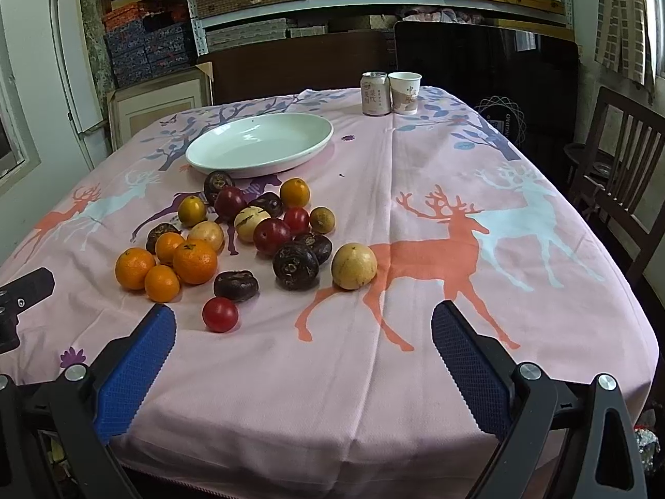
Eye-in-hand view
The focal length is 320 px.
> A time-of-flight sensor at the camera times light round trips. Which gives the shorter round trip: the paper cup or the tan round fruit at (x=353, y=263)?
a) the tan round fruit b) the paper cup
a
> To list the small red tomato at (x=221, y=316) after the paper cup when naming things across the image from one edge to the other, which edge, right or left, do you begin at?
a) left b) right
b
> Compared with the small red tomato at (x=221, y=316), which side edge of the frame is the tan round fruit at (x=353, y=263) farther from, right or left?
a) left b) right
a
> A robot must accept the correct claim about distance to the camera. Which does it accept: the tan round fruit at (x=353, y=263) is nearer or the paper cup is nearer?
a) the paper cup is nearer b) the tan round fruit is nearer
b
